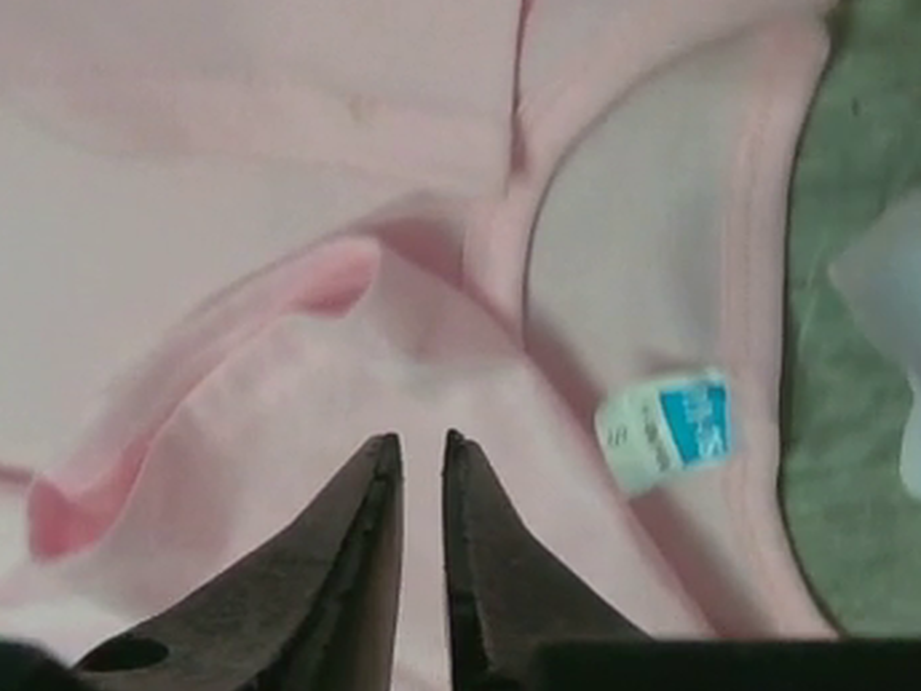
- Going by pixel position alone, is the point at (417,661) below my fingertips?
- Yes.
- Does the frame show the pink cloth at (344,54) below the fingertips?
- No.
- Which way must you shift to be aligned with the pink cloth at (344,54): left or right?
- Left.
